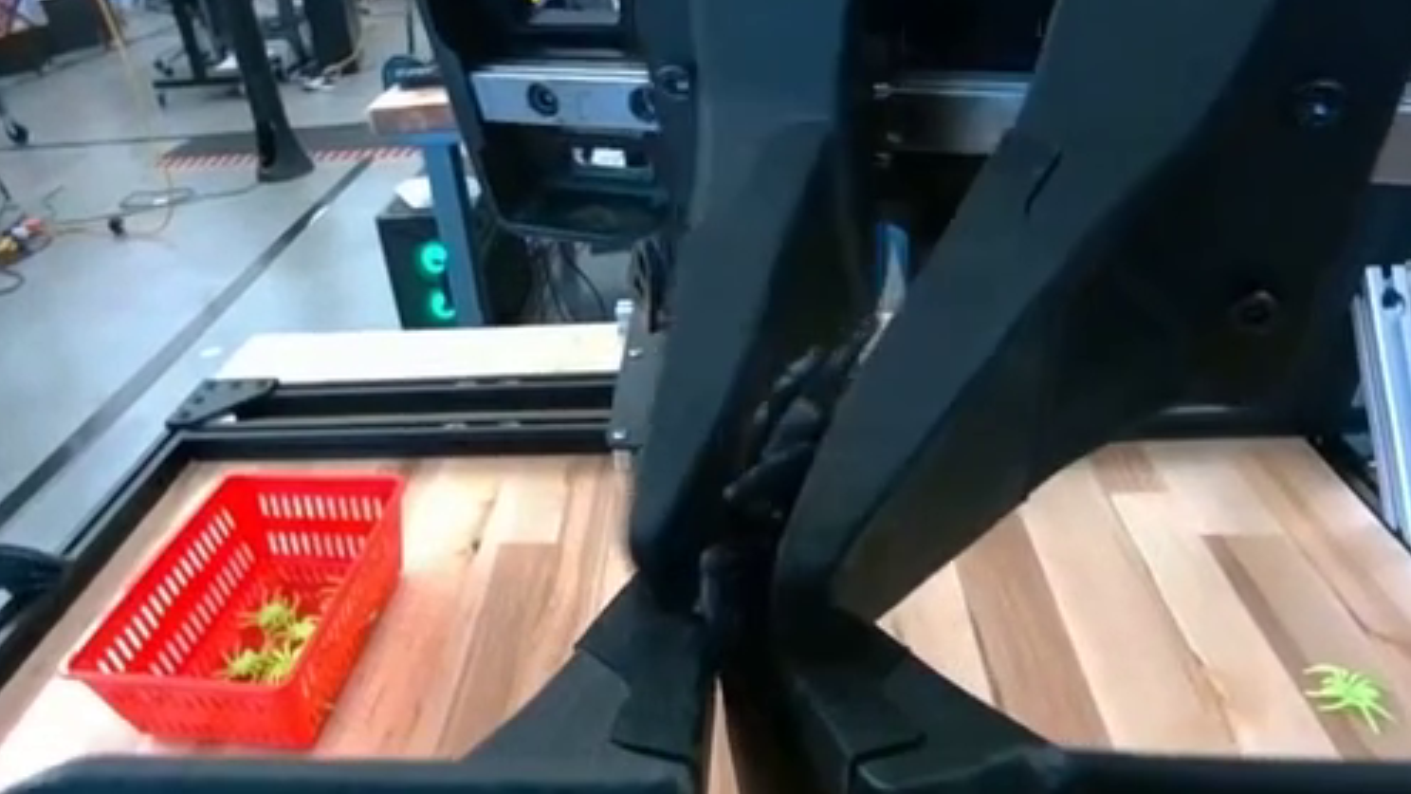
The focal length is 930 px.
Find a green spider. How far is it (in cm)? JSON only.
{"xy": [1349, 687], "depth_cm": 40.2}
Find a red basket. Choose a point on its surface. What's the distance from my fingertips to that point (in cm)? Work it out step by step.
Where the fingertips would meet: pixel (722, 582), depth: about 11.0 cm
Red basket: pixel (294, 539), depth: about 53.2 cm
Ahead = object depth - fingertip depth = 53.2 - 11.0 = 42.2 cm
Right of the fingertips: about -20.8 cm
Down from the fingertips: about 4.9 cm
Distance = sqrt(ahead^2 + right^2 + down^2) = sqrt(42.2^2 + (-20.8)^2 + 4.9^2) = 47.3 cm
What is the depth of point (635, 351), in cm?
66.7
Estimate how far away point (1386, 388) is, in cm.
48.9
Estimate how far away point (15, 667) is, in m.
0.488
